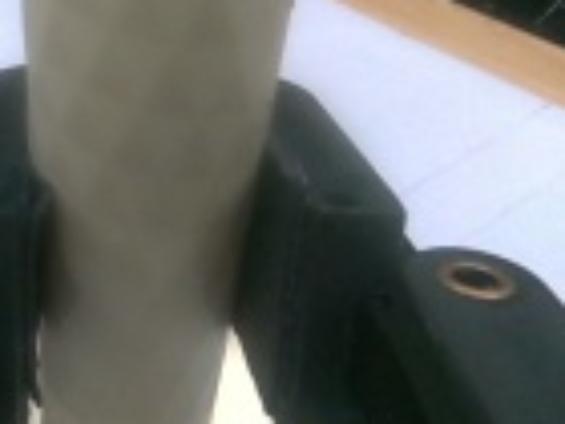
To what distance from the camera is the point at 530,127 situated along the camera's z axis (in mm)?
422

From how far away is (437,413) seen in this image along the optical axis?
0.225 feet

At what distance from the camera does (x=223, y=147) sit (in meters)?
0.080

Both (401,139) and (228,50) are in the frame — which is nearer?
(228,50)

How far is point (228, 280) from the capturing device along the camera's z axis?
95mm

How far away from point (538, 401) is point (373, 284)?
0.82 inches

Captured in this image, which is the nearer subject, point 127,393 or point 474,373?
point 474,373

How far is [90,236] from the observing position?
8.4cm

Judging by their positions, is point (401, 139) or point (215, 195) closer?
point (215, 195)

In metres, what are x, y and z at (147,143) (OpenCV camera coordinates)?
(-0.012, -0.006, 0.077)

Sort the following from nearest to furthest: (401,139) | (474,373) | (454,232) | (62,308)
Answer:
(474,373)
(62,308)
(454,232)
(401,139)

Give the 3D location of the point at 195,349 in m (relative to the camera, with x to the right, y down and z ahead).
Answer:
(-0.010, 0.015, 0.098)

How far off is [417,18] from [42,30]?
0.484m

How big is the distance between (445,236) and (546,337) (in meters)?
0.279

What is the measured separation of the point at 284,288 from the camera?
0.275 feet

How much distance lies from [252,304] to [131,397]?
19 mm

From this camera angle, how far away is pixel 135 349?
0.308 feet

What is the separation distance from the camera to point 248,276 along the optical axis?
94mm

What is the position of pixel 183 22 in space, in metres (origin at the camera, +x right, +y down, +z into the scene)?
(-0.008, -0.015, 0.069)

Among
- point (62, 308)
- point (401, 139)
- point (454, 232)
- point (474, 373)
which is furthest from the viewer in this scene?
point (401, 139)

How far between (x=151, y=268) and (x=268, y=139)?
0.68 inches

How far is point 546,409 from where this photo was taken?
6.4 centimetres
